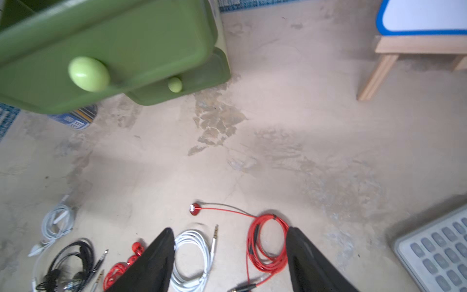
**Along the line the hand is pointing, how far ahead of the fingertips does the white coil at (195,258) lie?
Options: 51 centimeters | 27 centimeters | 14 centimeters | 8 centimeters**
8 centimeters

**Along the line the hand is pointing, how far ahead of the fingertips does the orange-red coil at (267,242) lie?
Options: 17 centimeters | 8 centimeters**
8 centimeters

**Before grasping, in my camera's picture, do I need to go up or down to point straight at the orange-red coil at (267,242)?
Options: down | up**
down

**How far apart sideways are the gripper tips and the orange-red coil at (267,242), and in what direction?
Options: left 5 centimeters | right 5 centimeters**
right 5 centimeters

